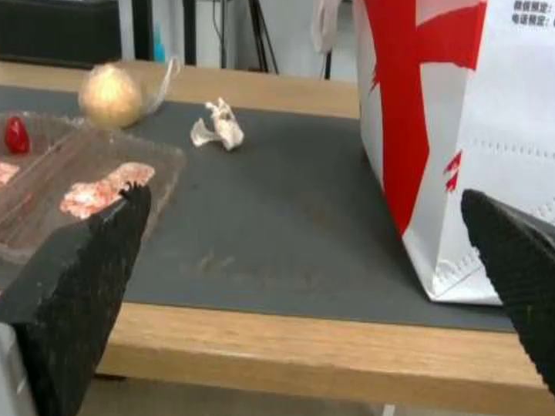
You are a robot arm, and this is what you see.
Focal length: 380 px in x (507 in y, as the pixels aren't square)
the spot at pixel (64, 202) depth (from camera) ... 0.319 meters
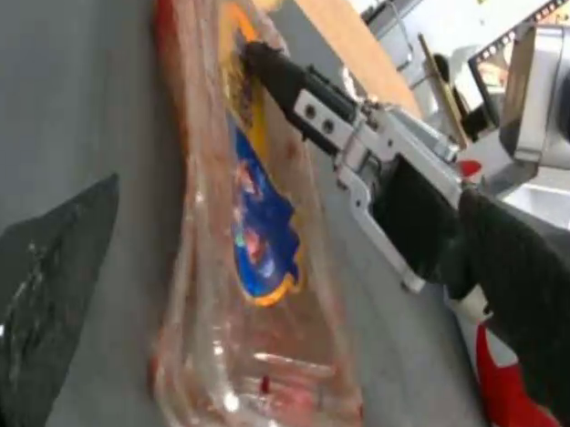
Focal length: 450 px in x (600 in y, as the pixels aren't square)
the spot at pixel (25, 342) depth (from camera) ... 0.080 meters
